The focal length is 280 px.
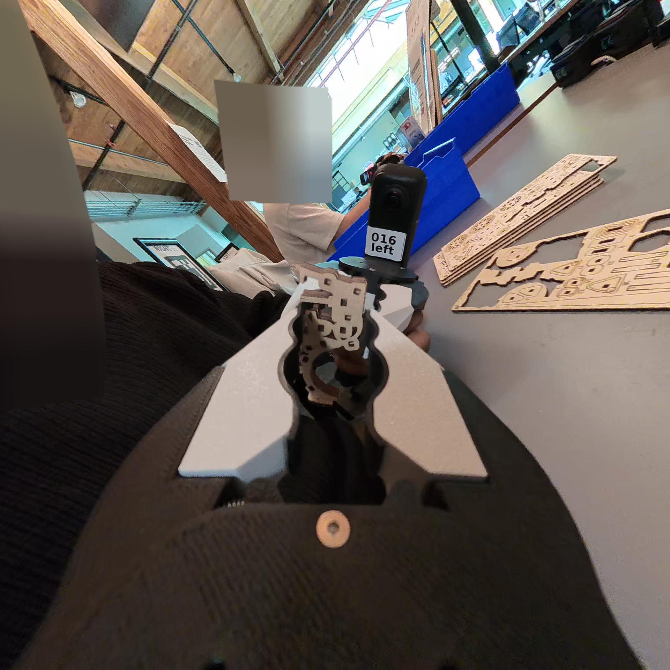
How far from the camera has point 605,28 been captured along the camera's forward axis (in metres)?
0.459

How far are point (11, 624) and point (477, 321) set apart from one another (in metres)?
0.332

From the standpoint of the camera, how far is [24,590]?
5.11 inches

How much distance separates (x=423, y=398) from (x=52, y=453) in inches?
8.33

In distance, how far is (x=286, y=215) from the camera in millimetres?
1075

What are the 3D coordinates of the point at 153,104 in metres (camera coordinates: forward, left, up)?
(1.657, 1.073, 1.357)

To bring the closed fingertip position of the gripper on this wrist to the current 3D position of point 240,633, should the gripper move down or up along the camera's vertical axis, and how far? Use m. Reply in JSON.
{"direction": "down", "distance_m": 0.056}

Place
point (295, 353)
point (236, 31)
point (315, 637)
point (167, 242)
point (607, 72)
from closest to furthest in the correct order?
point (315, 637)
point (295, 353)
point (607, 72)
point (167, 242)
point (236, 31)

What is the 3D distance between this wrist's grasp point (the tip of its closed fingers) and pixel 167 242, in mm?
1014

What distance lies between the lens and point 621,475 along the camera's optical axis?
11.6cm

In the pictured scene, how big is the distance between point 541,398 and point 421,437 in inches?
5.31

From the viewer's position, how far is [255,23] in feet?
11.713

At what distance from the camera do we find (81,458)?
169mm

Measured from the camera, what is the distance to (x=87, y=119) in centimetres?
309.1

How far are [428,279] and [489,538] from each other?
0.378 metres

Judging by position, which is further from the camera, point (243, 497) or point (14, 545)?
point (14, 545)

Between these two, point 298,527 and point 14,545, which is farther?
point 14,545

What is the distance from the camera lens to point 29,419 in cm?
16.6

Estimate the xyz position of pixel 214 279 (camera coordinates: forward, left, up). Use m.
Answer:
(1.039, 0.447, 0.206)

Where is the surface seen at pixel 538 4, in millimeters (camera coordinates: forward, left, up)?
(1836, -1330, 2157)

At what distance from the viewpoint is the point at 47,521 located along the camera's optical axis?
0.475 feet

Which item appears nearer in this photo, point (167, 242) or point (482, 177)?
point (482, 177)

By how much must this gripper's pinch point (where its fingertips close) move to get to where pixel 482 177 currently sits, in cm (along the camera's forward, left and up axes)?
(39.7, -28.8, 29.4)

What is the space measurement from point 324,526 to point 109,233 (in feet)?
15.892

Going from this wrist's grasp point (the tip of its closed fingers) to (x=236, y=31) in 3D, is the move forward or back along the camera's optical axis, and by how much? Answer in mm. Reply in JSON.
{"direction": "forward", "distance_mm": 3666}

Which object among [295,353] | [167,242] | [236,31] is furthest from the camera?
[236,31]

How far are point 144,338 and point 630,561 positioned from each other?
336mm
